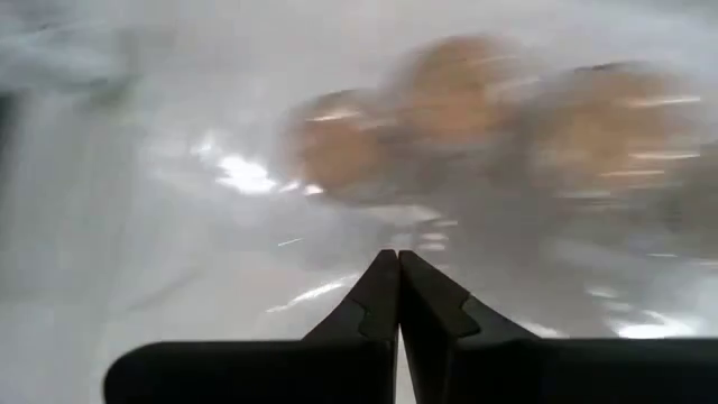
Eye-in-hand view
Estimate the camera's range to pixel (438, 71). Its depth is about 0.167 m.
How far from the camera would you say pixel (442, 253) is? Its depth is about 0.167 m.
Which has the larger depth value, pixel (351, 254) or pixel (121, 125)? I'd go with pixel (121, 125).
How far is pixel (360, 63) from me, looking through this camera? 0.180 m, roughly.
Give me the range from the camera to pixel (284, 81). It's about 0.195 m away.
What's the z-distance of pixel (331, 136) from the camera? Roughly 0.186 m from the viewpoint.
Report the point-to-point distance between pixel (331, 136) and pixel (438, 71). I'd say 0.060 m.
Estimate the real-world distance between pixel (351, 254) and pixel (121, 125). Just about 0.179 m.
